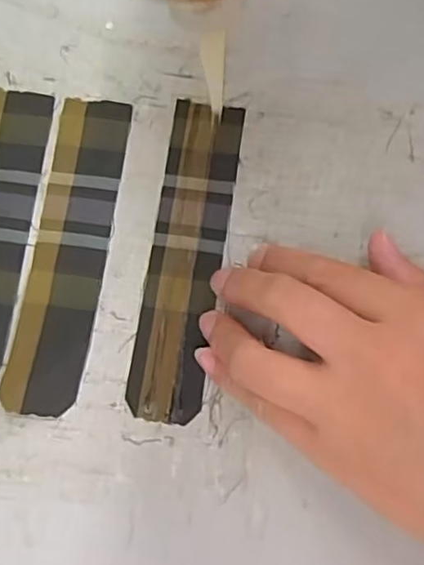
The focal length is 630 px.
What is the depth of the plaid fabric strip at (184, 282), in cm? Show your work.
Edge pixels: (207, 105), (157, 422)
True size ≈ 14.1 cm
Size in the image = sqrt((207 - 157)^2 + (422 - 105)^2) = 321 px
Depth = focal length * true size / size in the image = 630 * 14.1 / 321 = 27.7 cm
